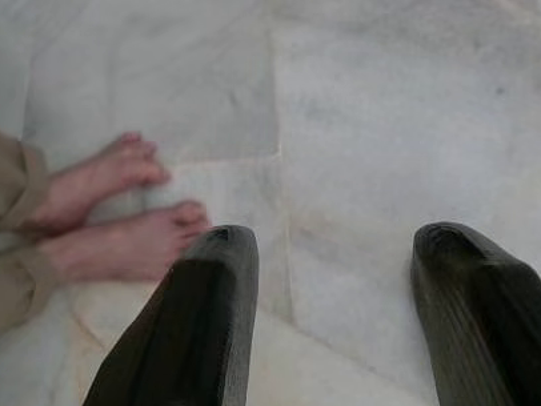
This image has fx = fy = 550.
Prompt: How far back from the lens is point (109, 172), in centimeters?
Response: About 69.6 centimetres

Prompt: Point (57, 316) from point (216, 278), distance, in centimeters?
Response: About 77.1 centimetres

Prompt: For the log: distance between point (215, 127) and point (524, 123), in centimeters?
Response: About 37.9 centimetres

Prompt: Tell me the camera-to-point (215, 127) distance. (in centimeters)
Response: About 70.5 centimetres

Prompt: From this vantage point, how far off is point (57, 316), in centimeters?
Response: About 77.2 centimetres

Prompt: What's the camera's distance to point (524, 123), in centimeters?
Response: About 61.9 centimetres

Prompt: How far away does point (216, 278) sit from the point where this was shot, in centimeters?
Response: About 7.4 centimetres

